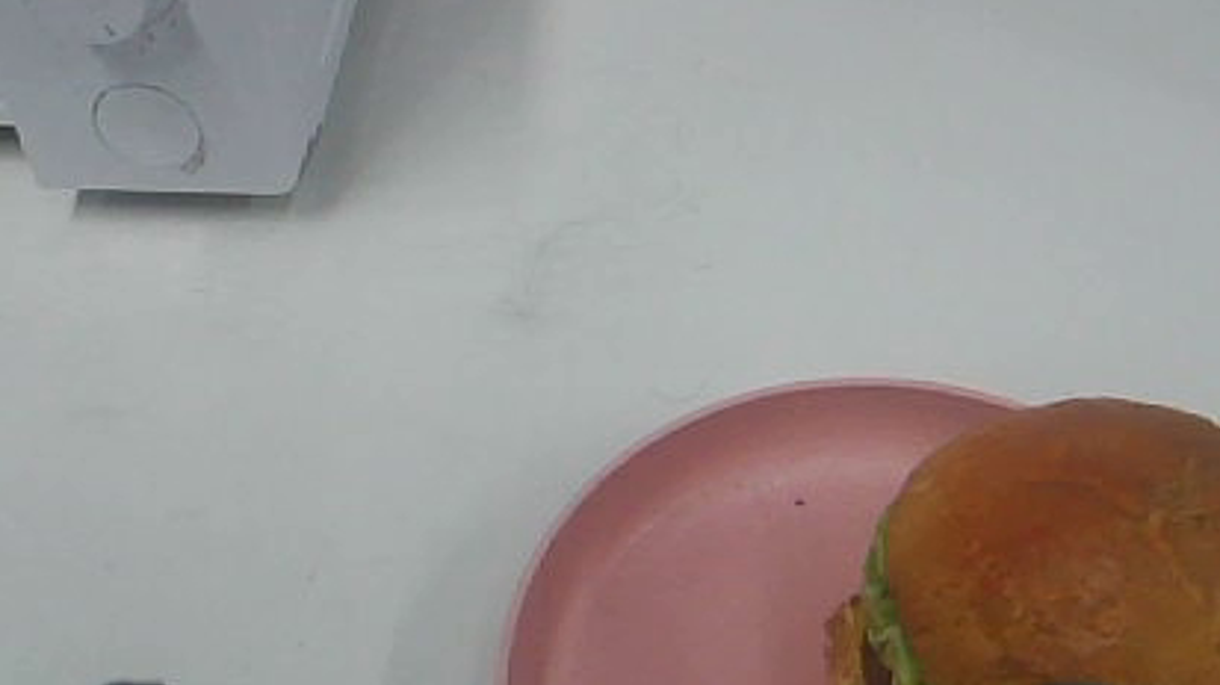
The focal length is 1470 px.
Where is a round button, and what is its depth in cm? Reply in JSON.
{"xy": [149, 125], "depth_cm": 50.3}
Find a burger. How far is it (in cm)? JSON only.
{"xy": [1115, 544], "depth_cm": 31.2}
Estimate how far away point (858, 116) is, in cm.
58.3
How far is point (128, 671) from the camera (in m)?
0.414
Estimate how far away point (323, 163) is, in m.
0.563
